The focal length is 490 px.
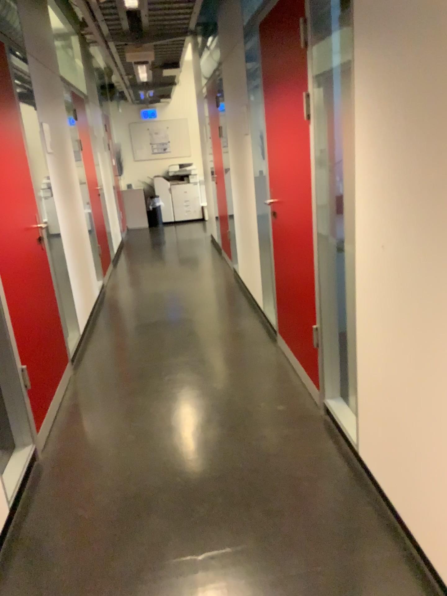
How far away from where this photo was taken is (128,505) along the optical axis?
6.85 ft

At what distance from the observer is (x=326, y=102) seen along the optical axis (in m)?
2.20

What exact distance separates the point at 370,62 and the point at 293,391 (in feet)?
6.21

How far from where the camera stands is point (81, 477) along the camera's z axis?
231 centimetres

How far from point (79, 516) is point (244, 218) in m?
3.04

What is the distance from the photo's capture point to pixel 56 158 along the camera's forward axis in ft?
12.3

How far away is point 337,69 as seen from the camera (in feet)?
6.84

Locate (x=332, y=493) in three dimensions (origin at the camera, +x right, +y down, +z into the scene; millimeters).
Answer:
(462, 845, 2043)

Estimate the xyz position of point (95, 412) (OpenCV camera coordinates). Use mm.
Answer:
(-750, 713, 2887)

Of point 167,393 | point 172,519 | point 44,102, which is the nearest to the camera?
point 172,519

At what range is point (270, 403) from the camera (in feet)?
9.21

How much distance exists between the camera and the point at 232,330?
3926 millimetres

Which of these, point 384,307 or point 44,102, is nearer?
point 384,307

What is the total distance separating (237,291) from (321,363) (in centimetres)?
235

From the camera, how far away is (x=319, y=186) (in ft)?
7.77

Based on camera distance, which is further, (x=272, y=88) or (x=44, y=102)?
(x=44, y=102)

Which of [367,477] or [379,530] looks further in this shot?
[367,477]

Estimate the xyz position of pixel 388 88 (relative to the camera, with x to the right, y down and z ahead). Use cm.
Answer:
(50, -61, 146)

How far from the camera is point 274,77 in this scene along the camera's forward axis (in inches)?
108

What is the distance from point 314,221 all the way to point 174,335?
1.83 m

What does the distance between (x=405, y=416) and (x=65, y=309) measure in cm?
256

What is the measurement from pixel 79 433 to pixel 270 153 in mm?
1975

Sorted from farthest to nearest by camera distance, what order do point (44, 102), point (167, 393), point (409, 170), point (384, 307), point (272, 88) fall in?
point (44, 102) → point (167, 393) → point (272, 88) → point (384, 307) → point (409, 170)
